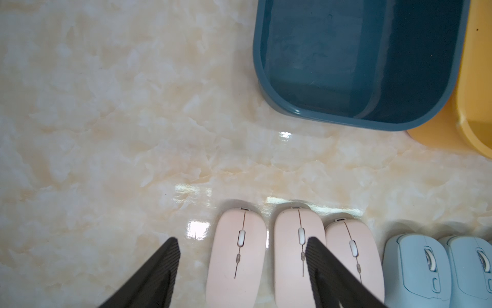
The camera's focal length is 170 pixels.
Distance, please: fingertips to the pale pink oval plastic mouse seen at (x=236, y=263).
Around 10.3 centimeters, I'd say.
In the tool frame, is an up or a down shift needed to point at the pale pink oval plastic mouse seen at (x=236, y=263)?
It's down.
